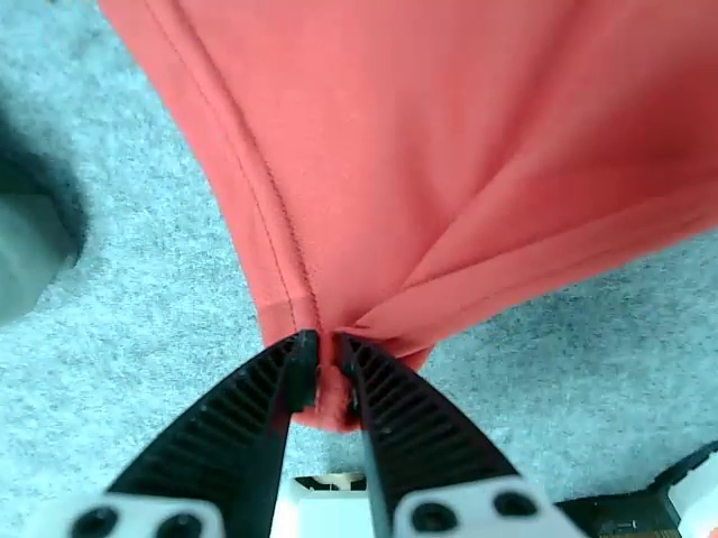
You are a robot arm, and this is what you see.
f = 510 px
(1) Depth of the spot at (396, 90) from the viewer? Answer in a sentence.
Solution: The camera is 0.150 metres from the spot at (396, 90).
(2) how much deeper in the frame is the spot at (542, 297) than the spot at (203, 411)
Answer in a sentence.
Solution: The gap is 0.104 metres.
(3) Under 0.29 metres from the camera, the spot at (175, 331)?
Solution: yes
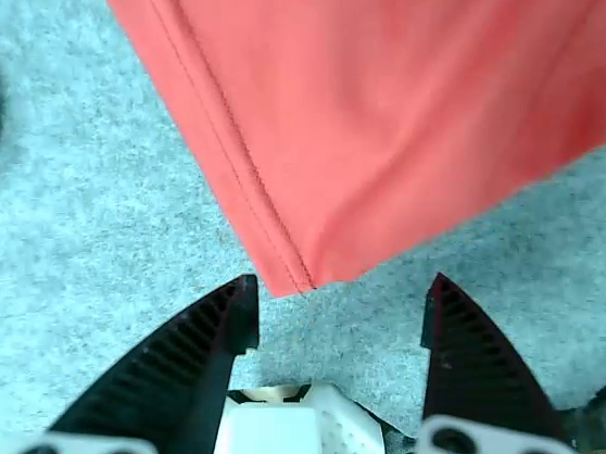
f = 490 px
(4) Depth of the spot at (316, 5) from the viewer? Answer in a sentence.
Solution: The camera is 0.152 metres from the spot at (316, 5).
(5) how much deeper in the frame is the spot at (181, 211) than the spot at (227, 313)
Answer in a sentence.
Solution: The gap is 0.088 metres.
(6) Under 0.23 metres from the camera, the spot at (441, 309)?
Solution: yes
